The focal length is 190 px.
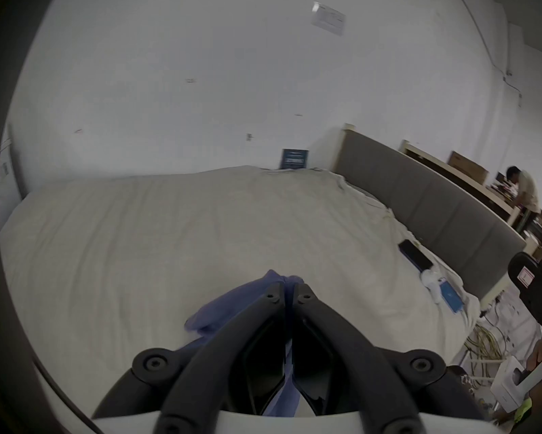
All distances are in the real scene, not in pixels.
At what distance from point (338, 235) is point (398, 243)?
26.9cm

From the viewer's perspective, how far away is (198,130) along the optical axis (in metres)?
0.88

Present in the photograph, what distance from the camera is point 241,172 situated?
1004 millimetres

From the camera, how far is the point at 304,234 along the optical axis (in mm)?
657

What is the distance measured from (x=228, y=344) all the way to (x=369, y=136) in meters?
1.56

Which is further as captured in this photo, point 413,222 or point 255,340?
point 413,222

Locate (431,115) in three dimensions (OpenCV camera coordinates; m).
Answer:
(1.639, -1.022, 1.316)

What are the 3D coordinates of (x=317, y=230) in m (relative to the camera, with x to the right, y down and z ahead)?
(0.166, 0.051, 0.679)

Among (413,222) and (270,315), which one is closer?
(270,315)

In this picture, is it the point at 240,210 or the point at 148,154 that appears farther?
the point at 148,154

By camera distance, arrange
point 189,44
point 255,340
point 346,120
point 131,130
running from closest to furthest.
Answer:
point 255,340 < point 189,44 < point 131,130 < point 346,120

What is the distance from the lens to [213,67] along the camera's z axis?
70.5 cm

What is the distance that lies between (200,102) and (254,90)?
11.10 inches

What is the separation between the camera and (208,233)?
595mm

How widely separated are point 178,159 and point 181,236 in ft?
1.82

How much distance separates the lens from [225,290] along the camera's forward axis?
44.9 centimetres

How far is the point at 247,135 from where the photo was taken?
0.99 m

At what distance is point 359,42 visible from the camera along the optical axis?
76.8cm

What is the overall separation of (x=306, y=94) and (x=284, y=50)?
0.29 meters

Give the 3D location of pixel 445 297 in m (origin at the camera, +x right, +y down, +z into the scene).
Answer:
(0.598, 0.306, 0.448)

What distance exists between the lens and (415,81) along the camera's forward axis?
103.0 centimetres

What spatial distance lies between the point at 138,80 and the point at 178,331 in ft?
3.29

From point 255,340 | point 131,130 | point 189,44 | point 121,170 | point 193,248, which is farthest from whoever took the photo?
point 121,170
